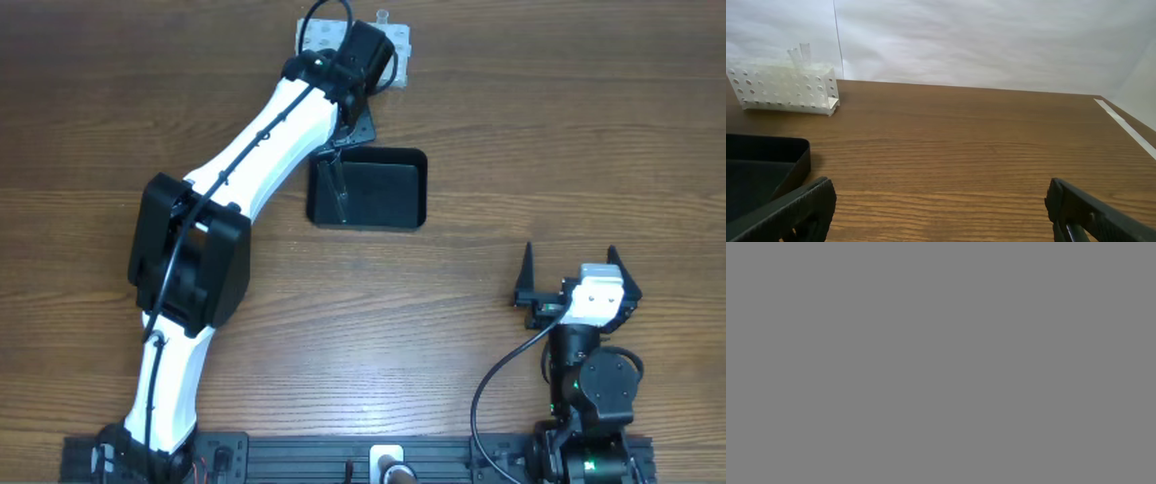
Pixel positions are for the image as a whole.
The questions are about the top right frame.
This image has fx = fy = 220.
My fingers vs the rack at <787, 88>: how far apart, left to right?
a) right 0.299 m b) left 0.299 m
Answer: b
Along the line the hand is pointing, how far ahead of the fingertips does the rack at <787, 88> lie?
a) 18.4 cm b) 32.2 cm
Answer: b
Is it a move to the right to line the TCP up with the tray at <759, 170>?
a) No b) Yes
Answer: a
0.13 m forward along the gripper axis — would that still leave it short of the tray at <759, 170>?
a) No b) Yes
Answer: b
